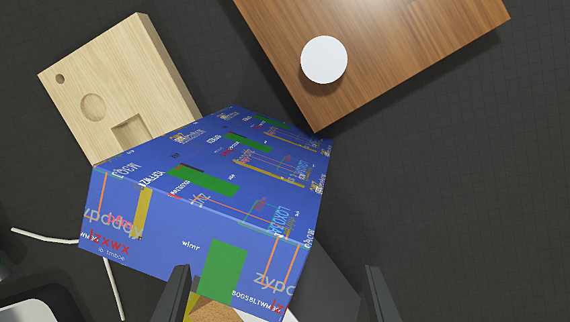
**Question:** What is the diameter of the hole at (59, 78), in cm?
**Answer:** 1

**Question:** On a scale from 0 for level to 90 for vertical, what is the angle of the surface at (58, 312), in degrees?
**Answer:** 90

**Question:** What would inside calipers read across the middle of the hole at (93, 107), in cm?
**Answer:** 3

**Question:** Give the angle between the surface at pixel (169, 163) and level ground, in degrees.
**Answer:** 90

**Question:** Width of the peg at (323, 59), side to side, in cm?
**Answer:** 4

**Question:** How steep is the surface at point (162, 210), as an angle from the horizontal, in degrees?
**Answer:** 0

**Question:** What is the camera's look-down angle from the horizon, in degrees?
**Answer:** 73

